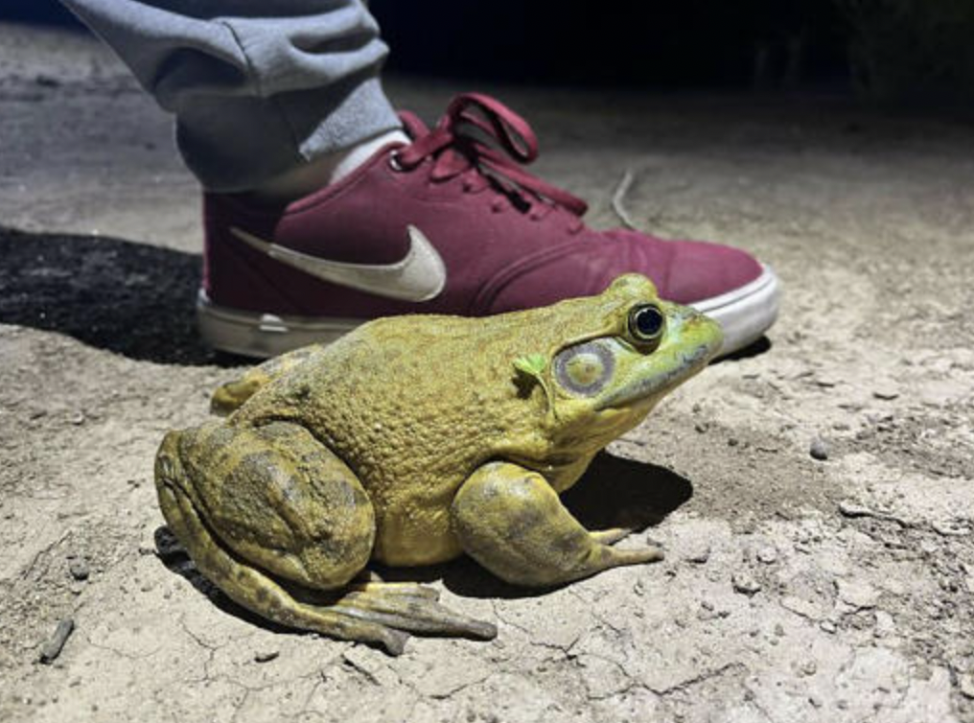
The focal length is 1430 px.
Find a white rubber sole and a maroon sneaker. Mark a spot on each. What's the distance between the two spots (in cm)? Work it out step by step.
White rubber sole: at (301, 333), depth: about 70.8 cm
Maroon sneaker: at (443, 245), depth: about 68.3 cm
Offset in the image plane: about 8.2 cm
Depth offset = 70.8 - 68.3 = 2.5 cm
Straight-line distance = sqrt(offset in the image plane^2 + depth offset^2) = sqrt(8.2^2 + 2.5^2) = 8.6 cm
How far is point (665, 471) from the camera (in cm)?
60.5
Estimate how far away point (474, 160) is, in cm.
70.9
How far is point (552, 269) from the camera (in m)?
0.686
